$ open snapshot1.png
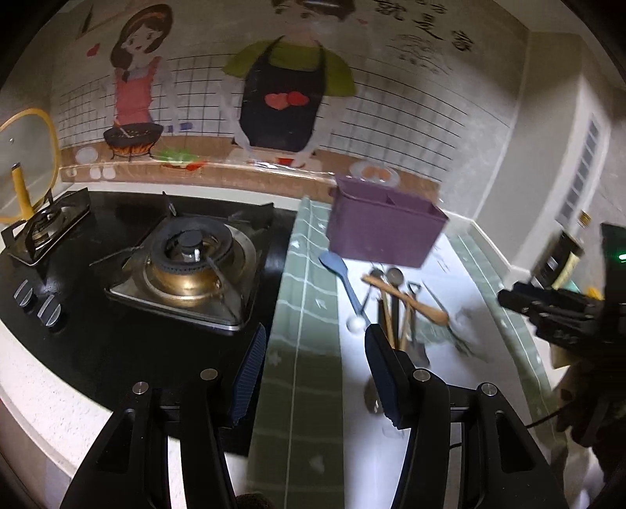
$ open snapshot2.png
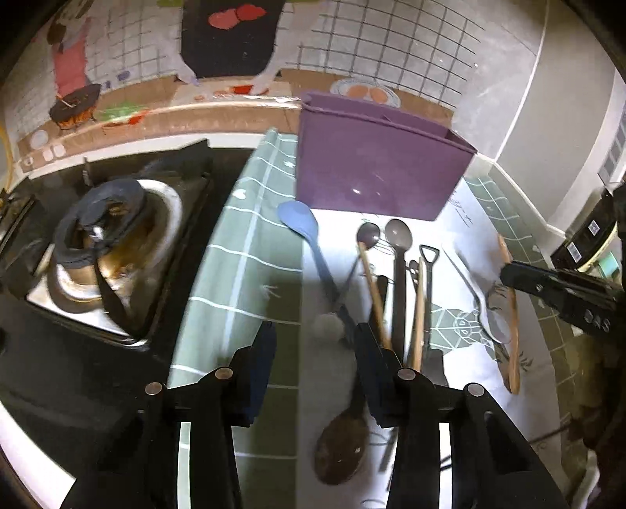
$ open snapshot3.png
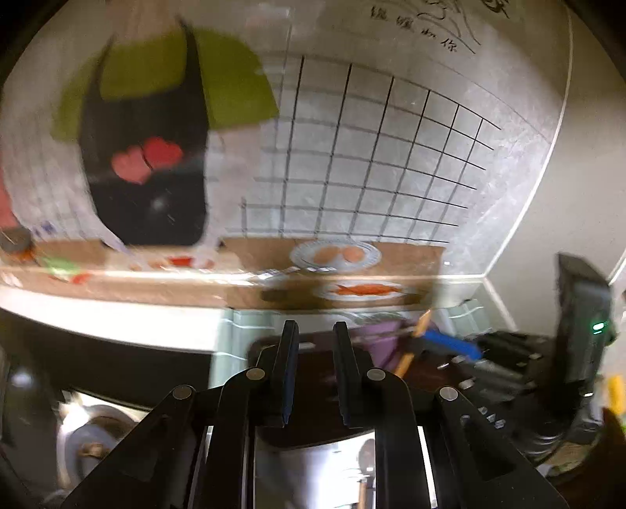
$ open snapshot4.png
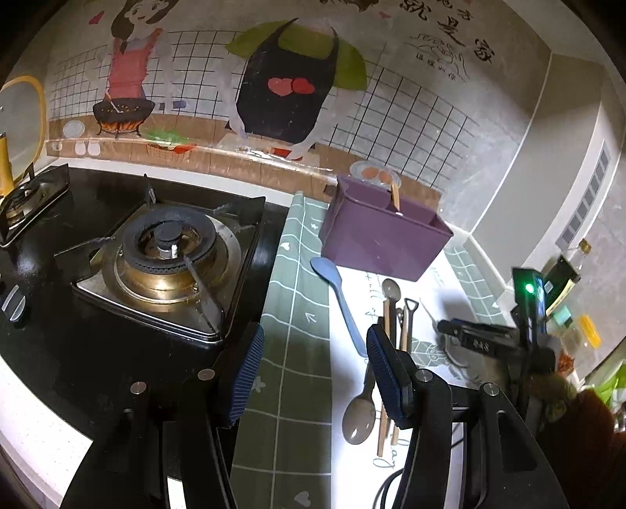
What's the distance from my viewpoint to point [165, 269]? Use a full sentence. From the viewpoint of this photo, point [165, 269] is 8.0 in away.
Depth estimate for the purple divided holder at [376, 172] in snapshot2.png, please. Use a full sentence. The depth of the purple divided holder at [376, 172] in snapshot2.png is 8.4 in.
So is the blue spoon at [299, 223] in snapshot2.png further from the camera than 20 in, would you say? nope
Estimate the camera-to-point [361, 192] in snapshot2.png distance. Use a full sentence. Looking through the camera, point [361, 192] in snapshot2.png is about 9.1 in away.
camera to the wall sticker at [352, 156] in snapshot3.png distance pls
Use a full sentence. The wall sticker at [352, 156] in snapshot3.png is at a depth of 8.5 in.
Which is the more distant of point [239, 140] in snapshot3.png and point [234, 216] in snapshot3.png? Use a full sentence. Between point [239, 140] in snapshot3.png and point [234, 216] in snapshot3.png, the greater distance from the camera belongs to point [234, 216] in snapshot3.png.
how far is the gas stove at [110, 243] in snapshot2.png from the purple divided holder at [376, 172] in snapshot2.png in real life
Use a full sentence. Going straight from the purple divided holder at [376, 172] in snapshot2.png to the gas stove at [110, 243] in snapshot2.png covers 9.7 in.
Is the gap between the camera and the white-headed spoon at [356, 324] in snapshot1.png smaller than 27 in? yep
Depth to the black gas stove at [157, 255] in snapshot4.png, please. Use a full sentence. Looking through the camera, the black gas stove at [157, 255] in snapshot4.png is about 8.8 in away.
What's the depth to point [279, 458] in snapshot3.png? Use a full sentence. Relative to the camera, point [279, 458] in snapshot3.png sits at a depth of 7.6 in.
